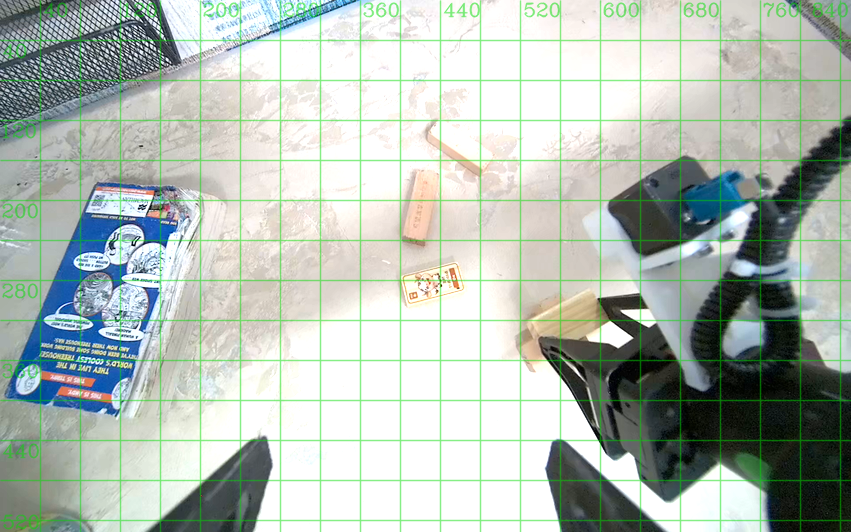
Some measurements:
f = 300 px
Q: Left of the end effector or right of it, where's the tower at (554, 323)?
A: Right
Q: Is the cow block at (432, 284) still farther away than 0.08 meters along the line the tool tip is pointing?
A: Yep
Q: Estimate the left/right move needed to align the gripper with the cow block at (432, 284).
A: 0.026 meters to the right
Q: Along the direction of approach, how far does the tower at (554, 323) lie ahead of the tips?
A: 0.137 meters
